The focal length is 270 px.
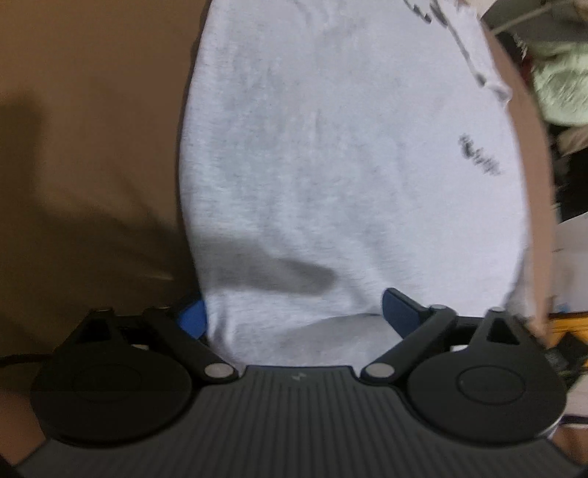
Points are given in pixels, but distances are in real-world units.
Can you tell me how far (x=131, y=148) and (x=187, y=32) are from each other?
86 mm

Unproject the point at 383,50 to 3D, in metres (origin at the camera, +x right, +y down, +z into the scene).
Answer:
(0.074, -0.163, 0.189)

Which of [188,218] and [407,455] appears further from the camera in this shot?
[188,218]

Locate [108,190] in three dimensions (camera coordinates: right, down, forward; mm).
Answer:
(-99, -25, 116)

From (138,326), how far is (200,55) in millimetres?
149

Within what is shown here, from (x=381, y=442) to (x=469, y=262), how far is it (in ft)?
0.84

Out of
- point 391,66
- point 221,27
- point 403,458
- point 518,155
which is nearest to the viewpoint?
point 403,458

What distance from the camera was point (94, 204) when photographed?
4.46 inches

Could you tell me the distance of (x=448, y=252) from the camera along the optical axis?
223 millimetres

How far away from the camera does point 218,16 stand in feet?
0.43

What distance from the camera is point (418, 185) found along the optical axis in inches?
7.95

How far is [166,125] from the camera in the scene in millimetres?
129

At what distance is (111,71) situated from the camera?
0.11 meters

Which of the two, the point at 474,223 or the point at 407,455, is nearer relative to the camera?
the point at 407,455

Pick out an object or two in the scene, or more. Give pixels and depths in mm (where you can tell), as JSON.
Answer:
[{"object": "white T-shirt", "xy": [331, 166]}, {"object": "pale green cloth", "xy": [559, 85]}, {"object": "brown table", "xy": [92, 147], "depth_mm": 110}]

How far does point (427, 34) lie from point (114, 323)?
35.5 cm

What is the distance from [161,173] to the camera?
130mm

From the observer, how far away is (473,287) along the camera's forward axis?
24.6 cm
